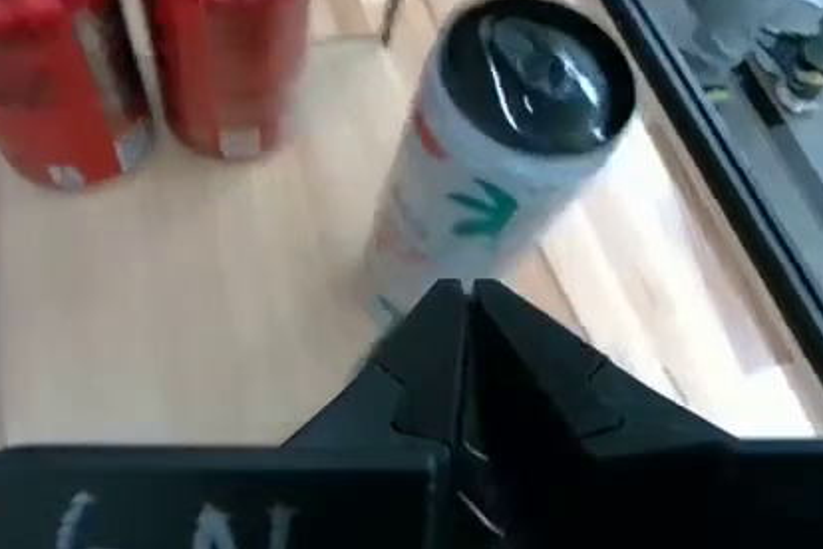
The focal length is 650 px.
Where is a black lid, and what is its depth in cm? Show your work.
Location: (533, 68)
Opposite edges: (470, 7), (605, 142)
Size in the image = sqrt((605 - 470)^2 + (142 - 7)^2) = 191 px
True size: about 5.1 cm
Depth = focal length * true size / size in the image = 650 * 5.1 / 191 = 17.4 cm
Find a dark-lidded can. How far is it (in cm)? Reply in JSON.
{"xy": [521, 118], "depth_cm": 16.2}
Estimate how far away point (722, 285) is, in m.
0.387
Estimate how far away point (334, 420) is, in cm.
6.2
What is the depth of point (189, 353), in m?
0.266
